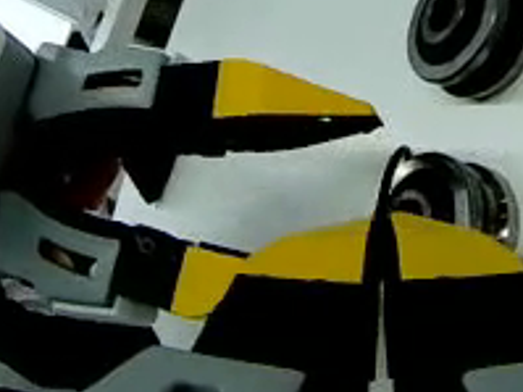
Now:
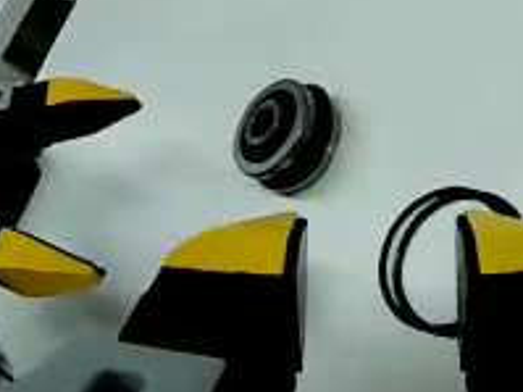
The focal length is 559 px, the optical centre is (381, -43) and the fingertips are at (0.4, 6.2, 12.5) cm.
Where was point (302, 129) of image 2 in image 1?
[496, 13]
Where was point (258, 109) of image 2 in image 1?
out of view
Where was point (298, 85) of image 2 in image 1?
out of view
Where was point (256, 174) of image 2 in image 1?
[441, 80]
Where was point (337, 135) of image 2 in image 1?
out of view
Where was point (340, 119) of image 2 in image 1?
out of view
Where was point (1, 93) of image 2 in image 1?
[141, 74]
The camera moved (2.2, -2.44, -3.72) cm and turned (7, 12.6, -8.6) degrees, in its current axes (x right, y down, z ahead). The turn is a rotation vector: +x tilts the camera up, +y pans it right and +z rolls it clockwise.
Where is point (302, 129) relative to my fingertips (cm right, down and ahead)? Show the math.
Same point in image 1: (496, 13)
Lens distortion: too large to triangulate
Depth ≈ 18.9 cm
Right of the camera ≈ -2.8 cm
Down from the camera ≈ 6.1 cm
Offset = (right, down, depth) − fingertips = (-2.8, 6.1, 18.9) − (0.4, 6.2, 12.5) = (-3.2, -0.1, 6.4) cm
Between the fingers? no
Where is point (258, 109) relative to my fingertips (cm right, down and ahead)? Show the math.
Same point in image 1: out of view, so can't triangulate
Depth ≈ 20.7 cm
Right of the camera ≈ -4.7 cm
Down from the camera ≈ 5.9 cm
Offset = (right, down, depth) − fingertips = (-4.7, 5.9, 20.7) − (0.4, 6.2, 12.5) = (-5.1, -0.3, 8.2) cm
Between the fingers? no
